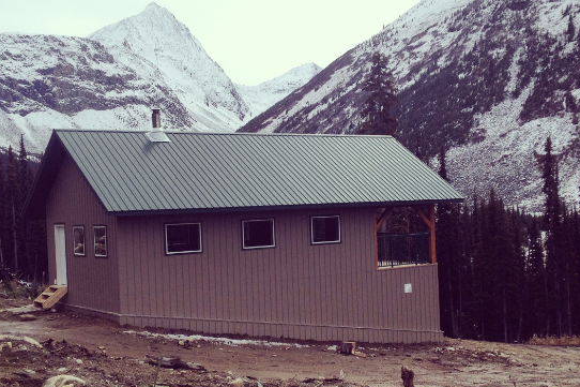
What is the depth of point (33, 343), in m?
11.539
